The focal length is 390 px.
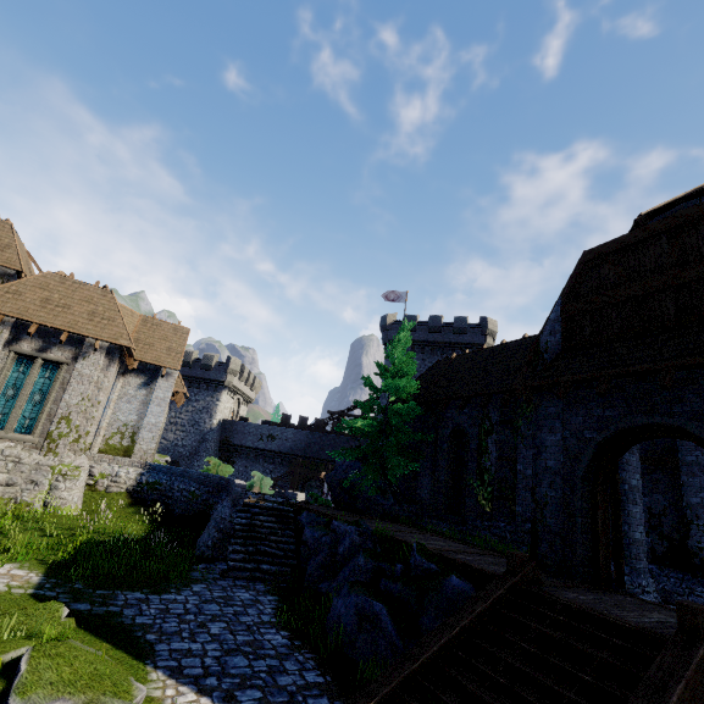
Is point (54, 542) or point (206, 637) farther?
point (54, 542)

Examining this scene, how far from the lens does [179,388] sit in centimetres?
2384

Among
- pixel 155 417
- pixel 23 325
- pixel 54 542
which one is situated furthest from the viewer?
pixel 155 417

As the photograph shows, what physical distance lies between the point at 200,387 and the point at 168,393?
21891 millimetres

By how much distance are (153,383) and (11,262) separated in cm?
939

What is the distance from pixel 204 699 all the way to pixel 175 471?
15.3 m

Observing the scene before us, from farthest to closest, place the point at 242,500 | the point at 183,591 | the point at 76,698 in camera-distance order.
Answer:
the point at 242,500 > the point at 183,591 > the point at 76,698

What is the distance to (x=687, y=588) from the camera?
44.9 feet

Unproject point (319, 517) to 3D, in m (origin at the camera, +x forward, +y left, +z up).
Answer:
(16.02, 1.34, -6.76)

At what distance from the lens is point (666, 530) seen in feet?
49.5

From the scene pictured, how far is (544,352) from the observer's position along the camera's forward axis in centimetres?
1201

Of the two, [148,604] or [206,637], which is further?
[148,604]

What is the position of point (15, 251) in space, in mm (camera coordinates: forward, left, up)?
(21181, 18278, 5426)

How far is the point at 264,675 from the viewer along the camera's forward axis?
276 inches

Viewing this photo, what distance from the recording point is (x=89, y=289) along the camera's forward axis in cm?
2092

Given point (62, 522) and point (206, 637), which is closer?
point (206, 637)

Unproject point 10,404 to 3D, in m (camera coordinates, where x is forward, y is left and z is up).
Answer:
(17.56, 15.27, -2.35)

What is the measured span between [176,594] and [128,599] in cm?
116

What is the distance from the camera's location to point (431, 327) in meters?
39.8

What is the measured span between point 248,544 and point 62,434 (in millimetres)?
10950

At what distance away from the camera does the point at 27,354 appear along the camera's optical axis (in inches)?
707

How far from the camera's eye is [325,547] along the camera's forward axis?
1215 cm

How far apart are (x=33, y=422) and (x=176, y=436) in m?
25.7
